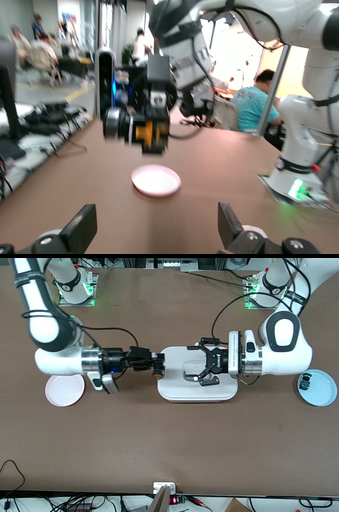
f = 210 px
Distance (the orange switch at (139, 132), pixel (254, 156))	99.6 centimeters
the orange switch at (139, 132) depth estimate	34.7 centimeters
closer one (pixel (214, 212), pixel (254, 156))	Pixel (214, 212)
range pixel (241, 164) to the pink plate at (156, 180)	49.5 centimeters
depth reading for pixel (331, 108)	63.3 centimeters
